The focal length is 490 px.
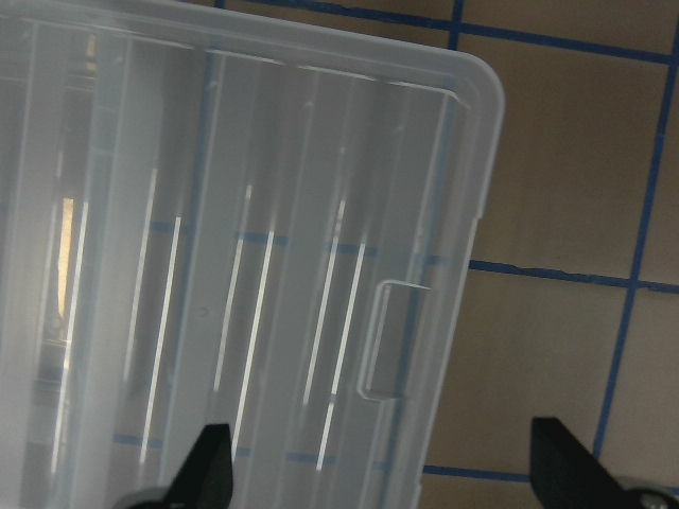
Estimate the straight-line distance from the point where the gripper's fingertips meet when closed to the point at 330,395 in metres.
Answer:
0.393

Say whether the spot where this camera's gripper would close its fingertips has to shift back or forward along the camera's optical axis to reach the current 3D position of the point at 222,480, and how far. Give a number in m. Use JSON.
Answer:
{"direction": "back", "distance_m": 0.026}

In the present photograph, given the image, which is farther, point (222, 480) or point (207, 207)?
point (207, 207)

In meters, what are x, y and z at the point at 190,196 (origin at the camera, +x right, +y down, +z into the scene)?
(-0.155, -0.061, 0.507)

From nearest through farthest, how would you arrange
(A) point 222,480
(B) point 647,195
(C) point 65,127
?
(A) point 222,480 → (C) point 65,127 → (B) point 647,195

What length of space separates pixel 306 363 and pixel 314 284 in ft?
0.287

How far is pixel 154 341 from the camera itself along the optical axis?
525mm

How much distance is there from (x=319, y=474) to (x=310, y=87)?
42.0 cm

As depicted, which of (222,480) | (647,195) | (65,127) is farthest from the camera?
(647,195)

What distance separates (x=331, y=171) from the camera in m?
0.509

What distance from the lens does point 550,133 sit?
0.512 meters

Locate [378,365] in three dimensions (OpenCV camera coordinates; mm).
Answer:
(41, 120, 539)

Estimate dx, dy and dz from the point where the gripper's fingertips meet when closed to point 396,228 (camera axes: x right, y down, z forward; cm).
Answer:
(4.6, -8.7, 35.9)

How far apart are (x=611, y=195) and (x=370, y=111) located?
271mm

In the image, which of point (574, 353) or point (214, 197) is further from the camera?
point (574, 353)

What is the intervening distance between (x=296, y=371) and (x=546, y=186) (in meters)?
0.333

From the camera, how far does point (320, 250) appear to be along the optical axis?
52.0cm

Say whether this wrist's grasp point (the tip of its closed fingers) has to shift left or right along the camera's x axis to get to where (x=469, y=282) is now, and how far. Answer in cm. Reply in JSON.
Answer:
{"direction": "right", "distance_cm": 12.6}

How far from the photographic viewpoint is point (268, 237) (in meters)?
0.516

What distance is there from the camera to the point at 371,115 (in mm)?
503

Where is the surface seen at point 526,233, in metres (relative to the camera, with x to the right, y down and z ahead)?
(0.198, -0.024, 0.525)

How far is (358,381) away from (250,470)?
0.157 meters

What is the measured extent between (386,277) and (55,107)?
1.232 feet

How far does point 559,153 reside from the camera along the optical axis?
1.689 feet

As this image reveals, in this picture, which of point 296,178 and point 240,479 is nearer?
point 296,178

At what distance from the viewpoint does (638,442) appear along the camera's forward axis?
56.1cm

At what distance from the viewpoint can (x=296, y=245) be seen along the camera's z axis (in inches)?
20.40
